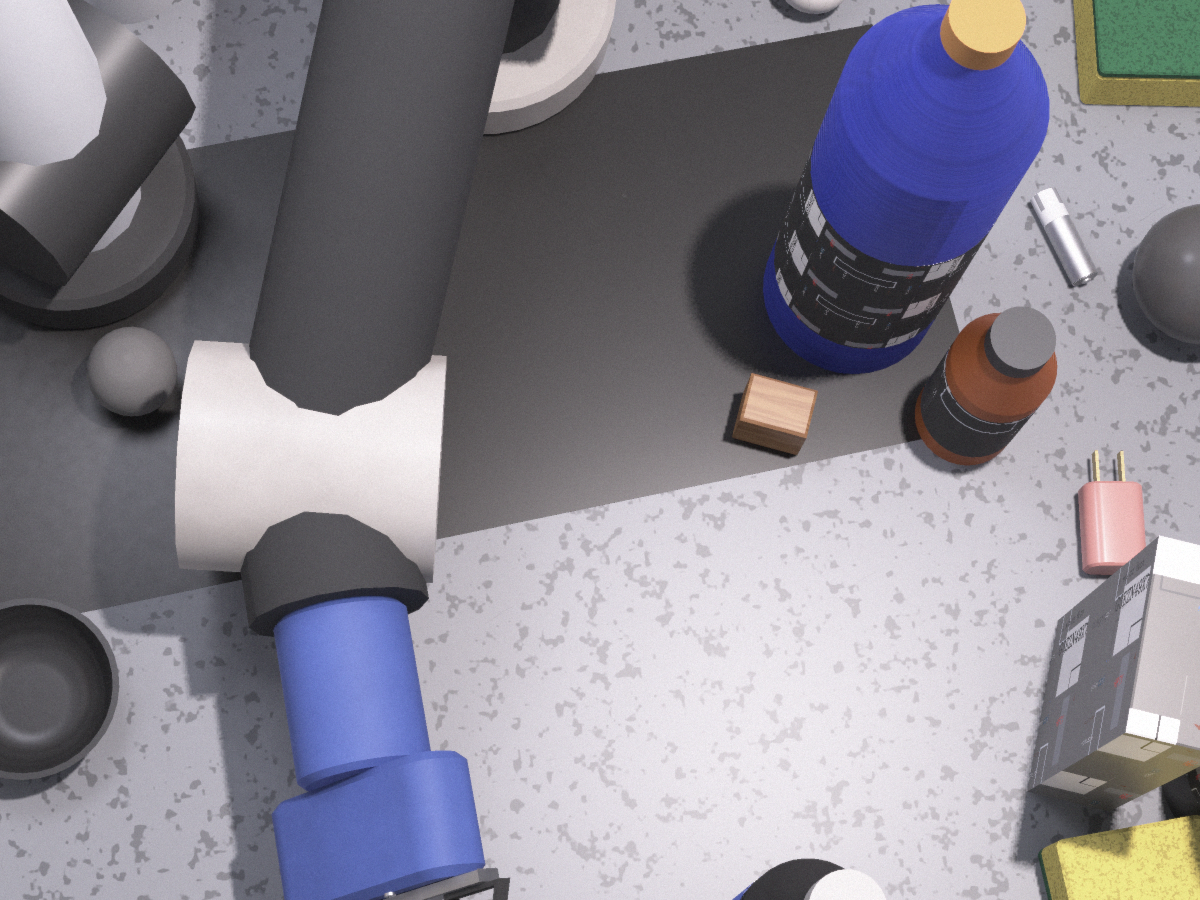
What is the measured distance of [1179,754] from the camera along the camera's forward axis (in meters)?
1.030

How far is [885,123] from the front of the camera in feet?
3.265

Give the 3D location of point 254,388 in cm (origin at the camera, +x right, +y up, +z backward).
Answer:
(-14.9, 2.6, -106.3)

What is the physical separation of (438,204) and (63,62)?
16.8cm

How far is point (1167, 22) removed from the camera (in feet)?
4.108

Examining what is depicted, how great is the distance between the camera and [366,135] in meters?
1.030

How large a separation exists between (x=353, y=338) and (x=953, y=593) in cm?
33.8

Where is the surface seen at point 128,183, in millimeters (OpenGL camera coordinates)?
(-214, 121, -1121)

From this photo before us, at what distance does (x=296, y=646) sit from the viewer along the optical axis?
3.471ft

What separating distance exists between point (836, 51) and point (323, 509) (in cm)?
40.1

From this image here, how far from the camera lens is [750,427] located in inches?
46.96

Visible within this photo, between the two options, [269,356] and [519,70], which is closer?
[269,356]

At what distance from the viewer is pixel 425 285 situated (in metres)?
1.061

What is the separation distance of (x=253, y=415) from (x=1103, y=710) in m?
0.387

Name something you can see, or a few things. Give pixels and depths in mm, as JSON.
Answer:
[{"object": "ball", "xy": [131, 371], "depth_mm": 1160}, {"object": "block", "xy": [775, 414], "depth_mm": 1187}]

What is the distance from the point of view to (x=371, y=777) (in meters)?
1.037

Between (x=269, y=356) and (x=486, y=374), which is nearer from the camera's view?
(x=269, y=356)
